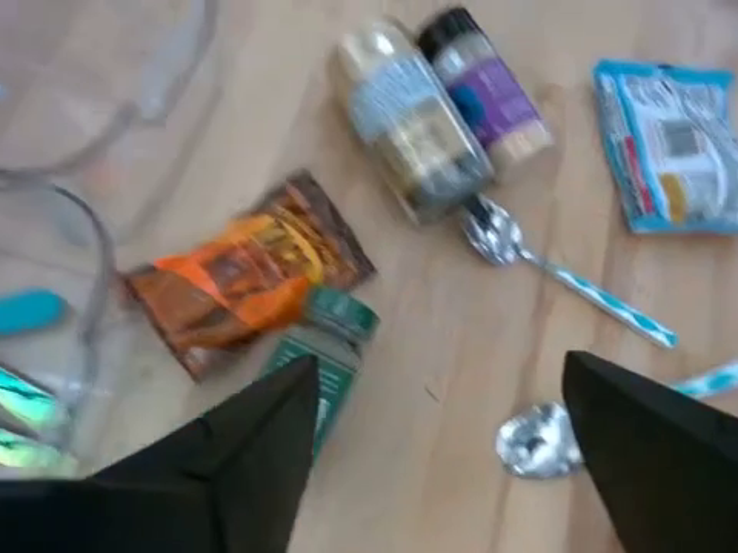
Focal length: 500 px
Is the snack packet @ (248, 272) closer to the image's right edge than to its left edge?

no

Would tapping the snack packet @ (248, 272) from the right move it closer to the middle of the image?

no

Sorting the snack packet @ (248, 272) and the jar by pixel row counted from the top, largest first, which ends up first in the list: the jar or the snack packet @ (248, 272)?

the jar

